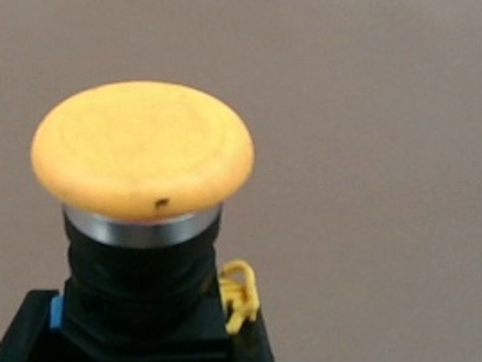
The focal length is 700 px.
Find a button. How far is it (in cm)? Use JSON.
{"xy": [144, 196], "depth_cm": 11.1}
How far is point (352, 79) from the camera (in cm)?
31.7
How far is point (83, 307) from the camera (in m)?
0.131
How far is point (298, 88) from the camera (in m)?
0.312
